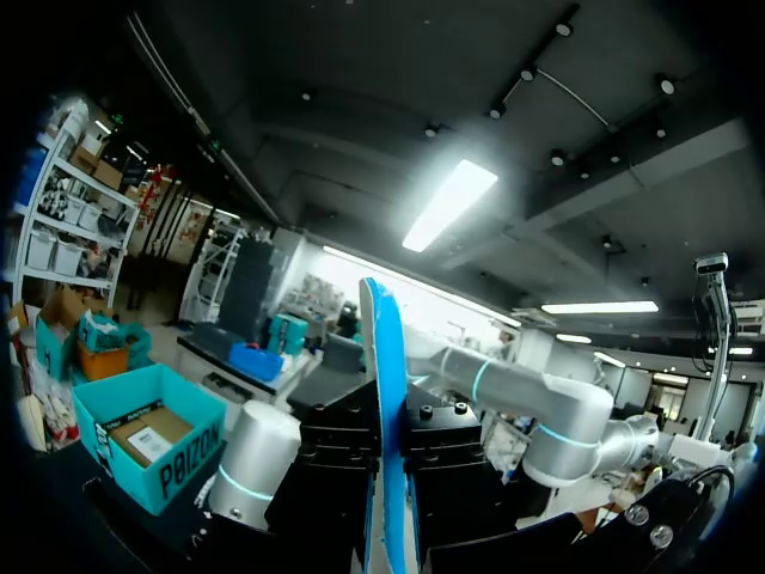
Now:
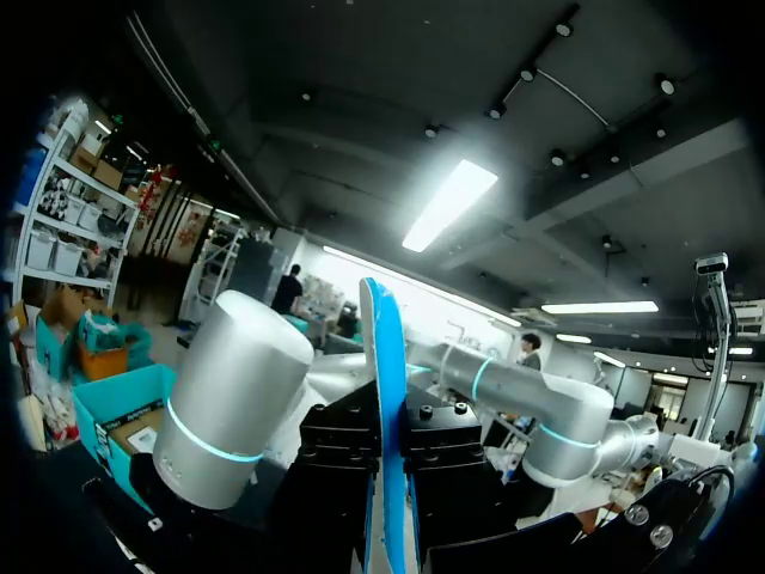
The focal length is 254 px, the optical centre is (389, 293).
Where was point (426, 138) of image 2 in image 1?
[426, 138]
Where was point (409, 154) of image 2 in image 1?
[409, 154]
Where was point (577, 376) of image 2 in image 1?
[577, 376]
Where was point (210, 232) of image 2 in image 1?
[210, 232]
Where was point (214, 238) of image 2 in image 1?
[214, 238]
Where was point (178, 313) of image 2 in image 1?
[178, 313]
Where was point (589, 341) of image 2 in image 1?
[589, 341]
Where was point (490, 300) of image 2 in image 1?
[490, 300]
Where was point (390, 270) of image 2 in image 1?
[390, 270]
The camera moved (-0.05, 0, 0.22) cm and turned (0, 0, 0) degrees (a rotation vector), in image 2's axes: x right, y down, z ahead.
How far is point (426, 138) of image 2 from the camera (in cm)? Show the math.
Same point in image 1: (426, 138)
Lens distortion: too large to triangulate
Depth by eye ≈ 198.4 cm
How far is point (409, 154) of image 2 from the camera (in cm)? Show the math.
Same point in image 1: (409, 154)
Lens distortion: too large to triangulate
Depth by eye ≈ 228.5 cm
